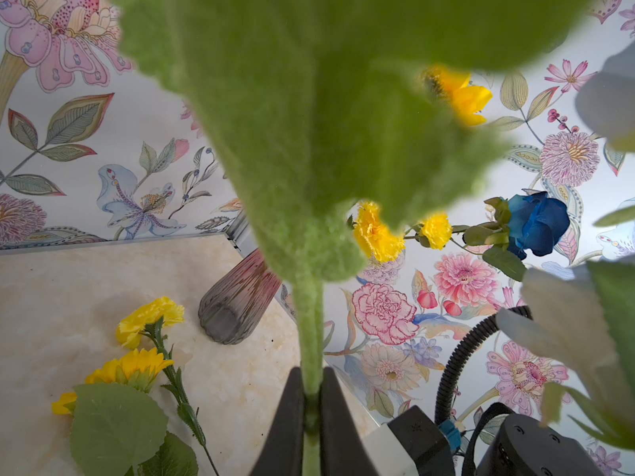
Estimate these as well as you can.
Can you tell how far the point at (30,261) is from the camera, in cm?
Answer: 33.0 cm
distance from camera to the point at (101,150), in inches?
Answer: 13.4 in
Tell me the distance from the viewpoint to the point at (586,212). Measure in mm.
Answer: 516 mm
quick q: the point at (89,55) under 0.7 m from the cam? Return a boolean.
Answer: true
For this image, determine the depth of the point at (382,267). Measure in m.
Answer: 0.652 m
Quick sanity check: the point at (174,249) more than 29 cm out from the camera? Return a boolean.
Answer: true
